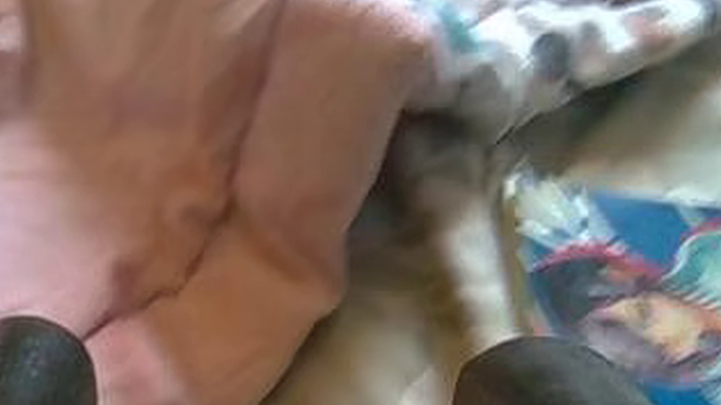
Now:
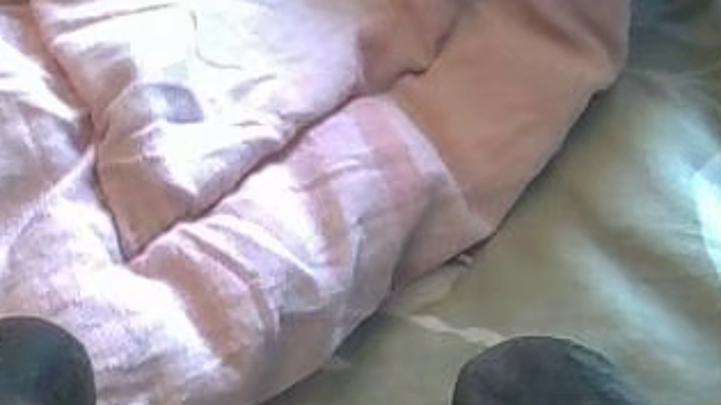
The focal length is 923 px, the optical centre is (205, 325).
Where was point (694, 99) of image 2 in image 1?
[409, 321]
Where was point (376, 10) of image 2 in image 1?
[137, 233]
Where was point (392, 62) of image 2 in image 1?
[148, 285]
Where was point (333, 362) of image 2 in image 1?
out of view
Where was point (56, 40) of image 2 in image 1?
out of view
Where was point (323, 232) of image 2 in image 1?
out of view
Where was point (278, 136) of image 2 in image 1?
hidden
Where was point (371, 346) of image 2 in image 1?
out of view
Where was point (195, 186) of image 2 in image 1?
out of view
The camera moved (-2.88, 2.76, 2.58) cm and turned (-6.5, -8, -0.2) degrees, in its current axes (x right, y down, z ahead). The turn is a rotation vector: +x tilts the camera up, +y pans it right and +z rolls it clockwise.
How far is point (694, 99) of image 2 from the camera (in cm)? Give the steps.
Match in image 1: (409, 321)
Lens distortion: too large to triangulate
Depth ≈ 23.1 cm
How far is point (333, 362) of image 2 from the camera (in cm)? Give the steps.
Match in image 1: out of view, so can't triangulate
Depth ≈ 21.9 cm
